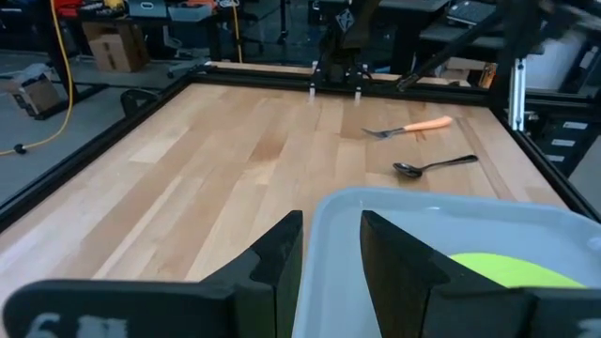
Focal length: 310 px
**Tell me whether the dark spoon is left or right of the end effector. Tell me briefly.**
Looks like right.

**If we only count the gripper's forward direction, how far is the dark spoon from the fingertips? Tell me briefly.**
35.0 cm from the fingertips.

